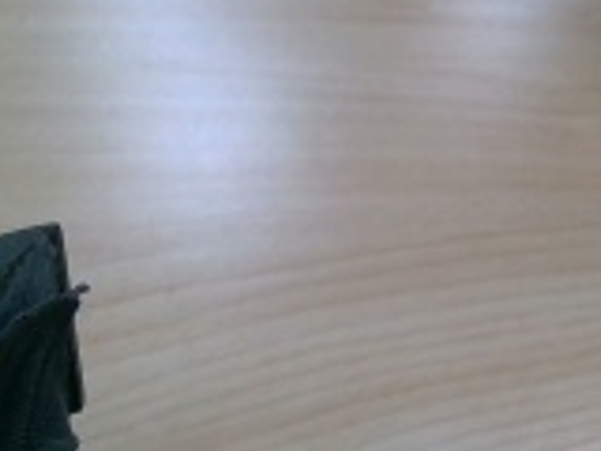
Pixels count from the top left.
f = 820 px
Q: What depth does the camera see the spot at 328,253 at? (Unit: inches) A rough figure will do.
A: approximately 9 in
Q: Which lies at the greater depth: the spot at 456,24 or the spot at 189,231?
A: the spot at 456,24
Q: How far away from the viewer does the spot at 283,242 sit? (Unit: inches) A rough figure will do.
A: approximately 9 in
Q: Which sits further from the lens, the spot at 58,449 or the spot at 174,35?
A: the spot at 174,35
